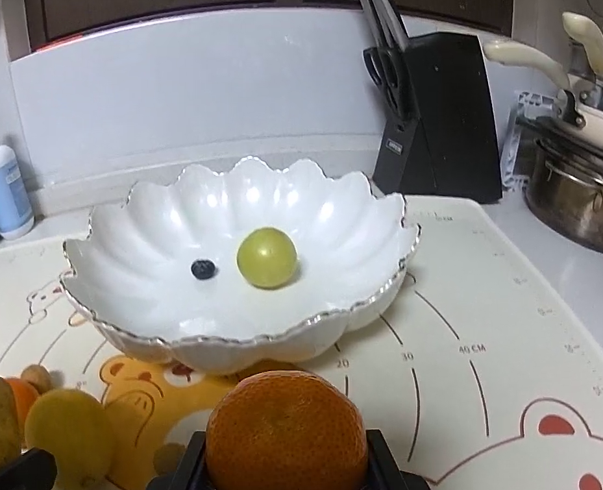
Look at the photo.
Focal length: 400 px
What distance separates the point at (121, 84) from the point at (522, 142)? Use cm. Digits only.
57.5
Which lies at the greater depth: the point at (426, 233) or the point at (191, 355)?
point at (426, 233)
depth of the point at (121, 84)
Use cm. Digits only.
47.6
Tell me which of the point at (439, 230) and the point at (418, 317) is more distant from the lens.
point at (439, 230)
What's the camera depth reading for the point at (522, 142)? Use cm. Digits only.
53.8
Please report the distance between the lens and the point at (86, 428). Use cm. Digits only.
17.1
